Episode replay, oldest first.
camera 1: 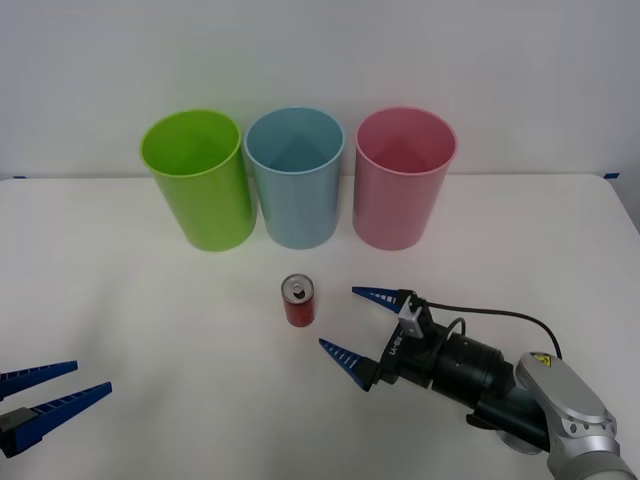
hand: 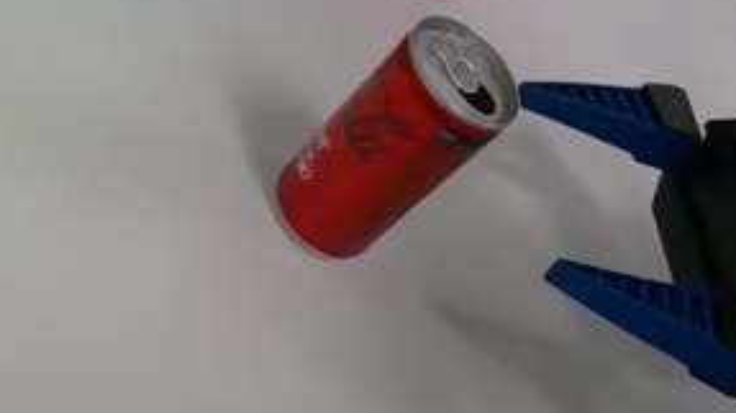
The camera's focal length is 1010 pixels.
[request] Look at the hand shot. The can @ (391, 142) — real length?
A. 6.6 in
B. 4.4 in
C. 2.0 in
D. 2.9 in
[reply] B
